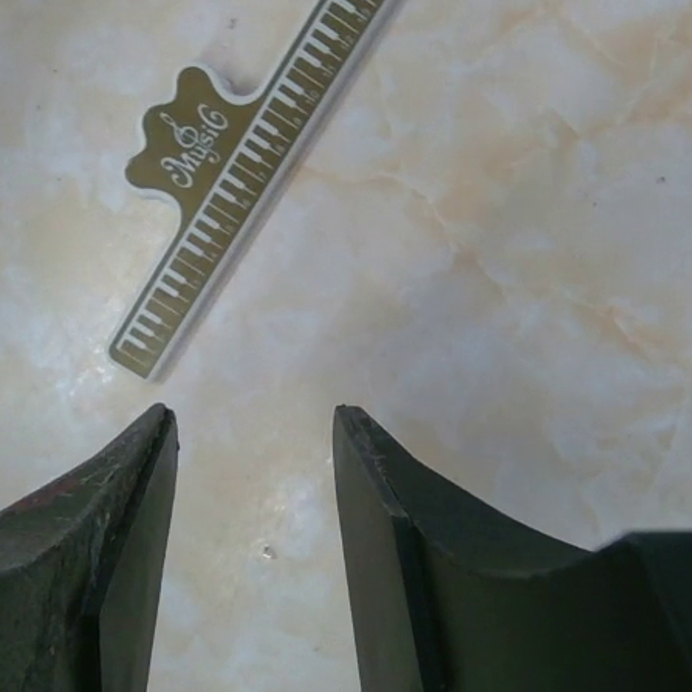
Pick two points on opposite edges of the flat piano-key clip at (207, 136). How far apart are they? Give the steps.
Actual span ≈ 4.5 cm
Opposite edges: (157, 105), (282, 183)
Apparent span = √((282 - 157)² + (183 - 105)²) = 147 px
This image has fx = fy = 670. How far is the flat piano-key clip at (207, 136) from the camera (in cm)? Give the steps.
Distance from the camera = focal length × actual span / apparent span = 670 × 4.5 / 147 = 20.5 cm
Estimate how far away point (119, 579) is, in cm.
8.8
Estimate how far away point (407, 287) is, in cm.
20.0
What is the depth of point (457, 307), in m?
0.195
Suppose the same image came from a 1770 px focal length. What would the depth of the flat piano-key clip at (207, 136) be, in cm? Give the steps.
Distance from the camera = focal length × actual span / apparent span = 1770 × 4.5 / 147 = 54.2 cm
